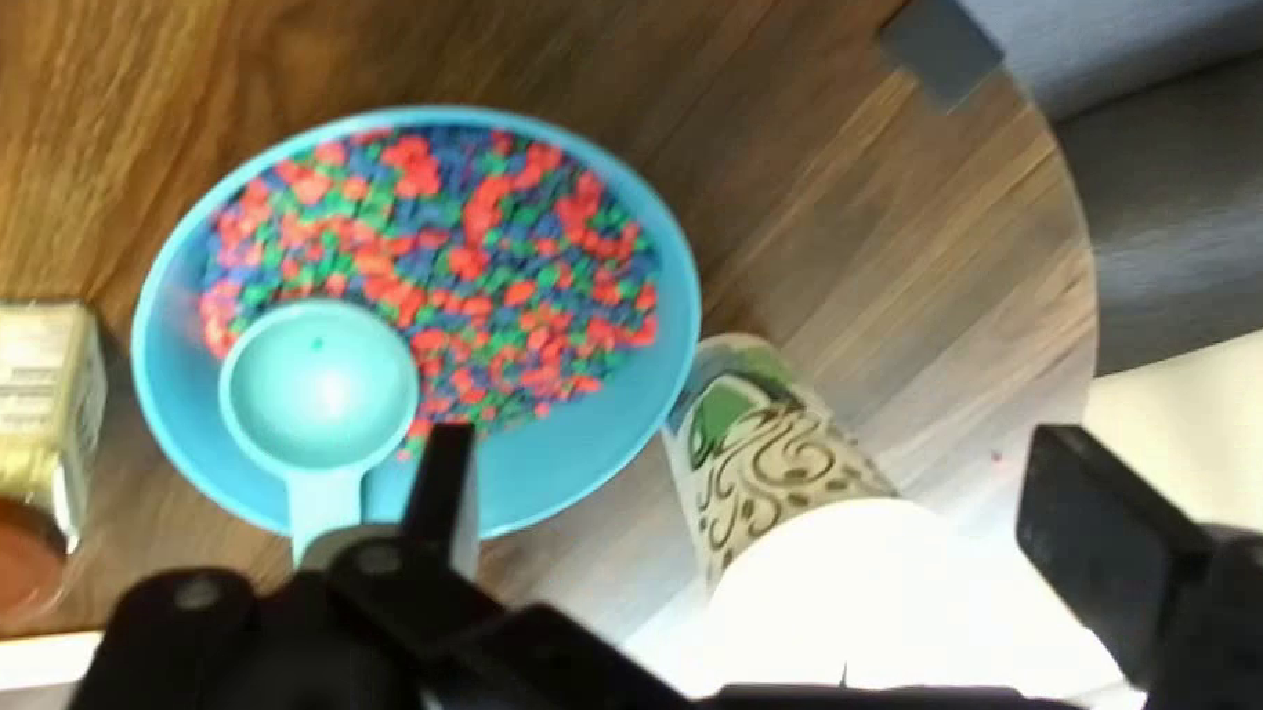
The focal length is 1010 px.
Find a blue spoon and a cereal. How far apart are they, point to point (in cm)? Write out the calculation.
Blue spoon: pixel (321, 388), depth ≈ 33.2 cm
Cereal: pixel (494, 253), depth ≈ 31.4 cm
Difference across the image ≈ 7.2 cm
Depth difference = 33.2 - 31.4 = 1.8 cm
Straight-line distance = sqrt(difference across the image^2 + depth difference^2) = sqrt(7.2^2 + 1.8^2) = 7.4 cm
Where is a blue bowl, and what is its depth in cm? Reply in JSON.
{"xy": [549, 474], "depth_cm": 37.6}
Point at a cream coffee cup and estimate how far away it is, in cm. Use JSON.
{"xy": [770, 474], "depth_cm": 35.7}
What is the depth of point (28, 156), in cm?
31.5
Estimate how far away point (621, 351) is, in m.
0.36
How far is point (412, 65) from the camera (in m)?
0.32
